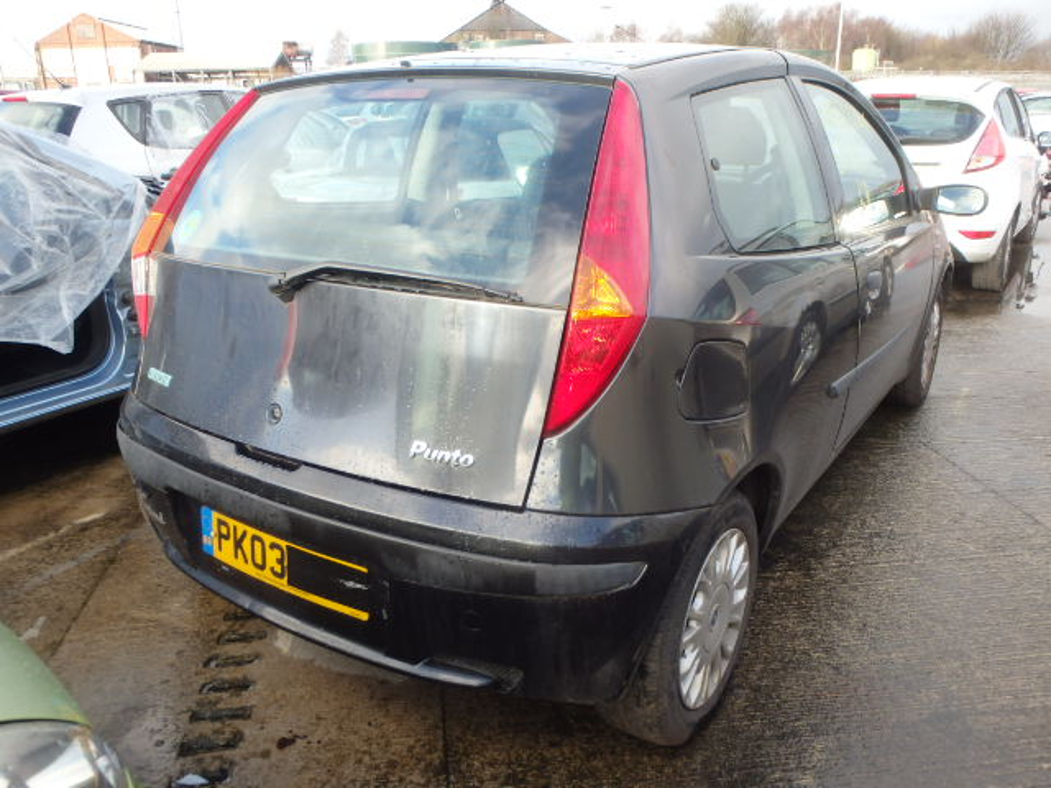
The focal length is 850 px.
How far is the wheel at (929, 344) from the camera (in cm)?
378.1
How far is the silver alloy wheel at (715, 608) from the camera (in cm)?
186.7
